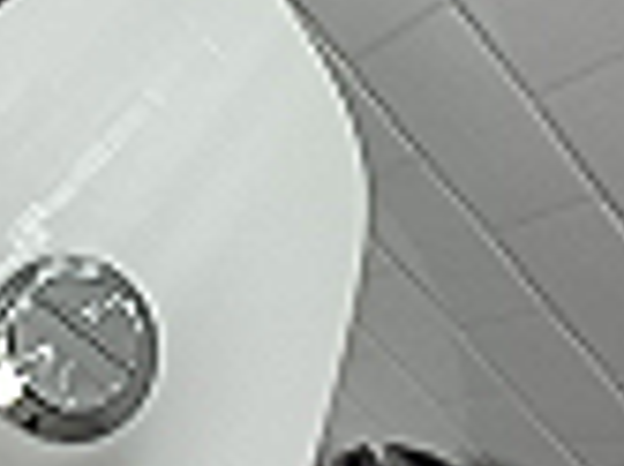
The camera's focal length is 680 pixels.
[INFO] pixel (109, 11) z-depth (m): 0.28
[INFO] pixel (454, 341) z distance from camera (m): 0.57
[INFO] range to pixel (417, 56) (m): 0.42
